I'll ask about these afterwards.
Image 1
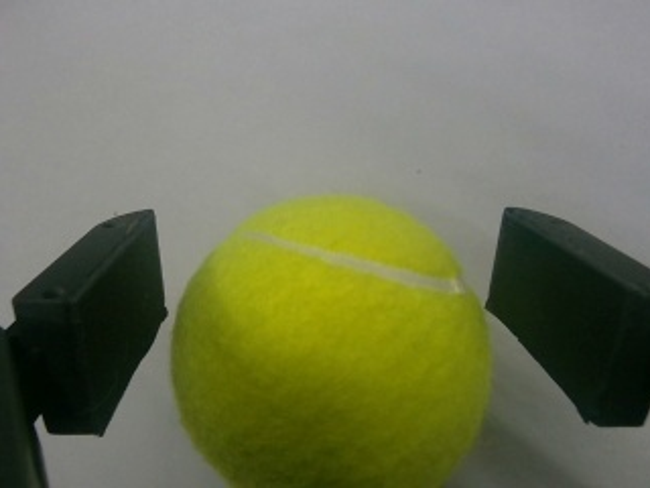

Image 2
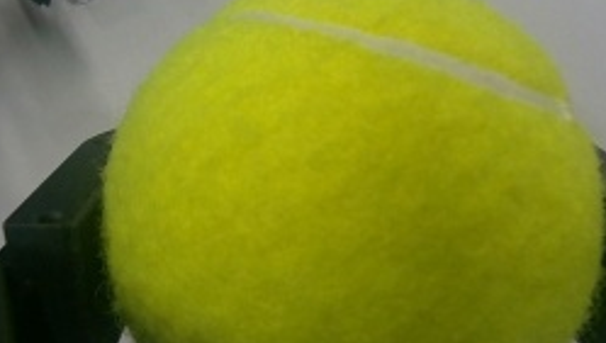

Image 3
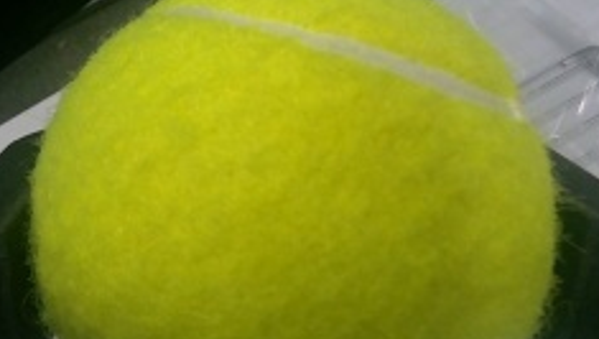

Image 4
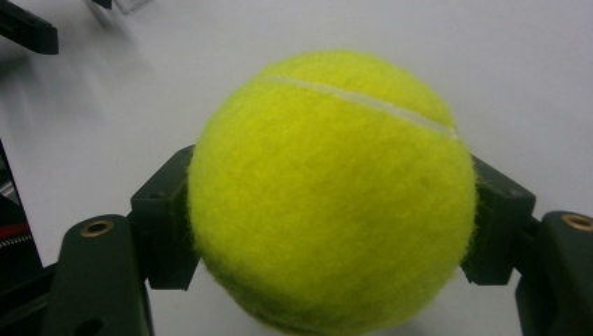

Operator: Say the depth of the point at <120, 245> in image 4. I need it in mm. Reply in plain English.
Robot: 65 millimetres.
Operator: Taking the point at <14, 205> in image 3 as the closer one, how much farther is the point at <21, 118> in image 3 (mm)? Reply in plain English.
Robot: By about 185 millimetres.
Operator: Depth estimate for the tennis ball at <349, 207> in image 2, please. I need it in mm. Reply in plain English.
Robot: I'd say 55 millimetres.
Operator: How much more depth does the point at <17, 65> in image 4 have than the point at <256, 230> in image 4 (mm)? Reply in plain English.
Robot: The gap is 234 millimetres.
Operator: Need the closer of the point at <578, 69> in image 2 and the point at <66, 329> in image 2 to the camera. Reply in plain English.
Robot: Pretty sure it's the point at <66, 329> in image 2.
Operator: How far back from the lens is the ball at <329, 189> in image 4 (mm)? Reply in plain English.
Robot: It's roughly 55 millimetres from the lens.
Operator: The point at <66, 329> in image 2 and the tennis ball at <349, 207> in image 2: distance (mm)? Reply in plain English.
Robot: ~48 millimetres
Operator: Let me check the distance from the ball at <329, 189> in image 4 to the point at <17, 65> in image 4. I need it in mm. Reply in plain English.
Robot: It comes to 377 millimetres.
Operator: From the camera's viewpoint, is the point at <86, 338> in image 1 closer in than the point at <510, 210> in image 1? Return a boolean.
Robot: True
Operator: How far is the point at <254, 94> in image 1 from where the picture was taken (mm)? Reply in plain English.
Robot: Maybe 173 millimetres.
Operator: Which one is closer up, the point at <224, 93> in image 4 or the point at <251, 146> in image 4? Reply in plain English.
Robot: The point at <251, 146> in image 4 is closest.
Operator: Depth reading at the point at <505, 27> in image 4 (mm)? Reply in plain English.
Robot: Around 196 millimetres.
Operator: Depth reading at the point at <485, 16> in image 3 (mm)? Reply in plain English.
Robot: 243 millimetres, roughly.
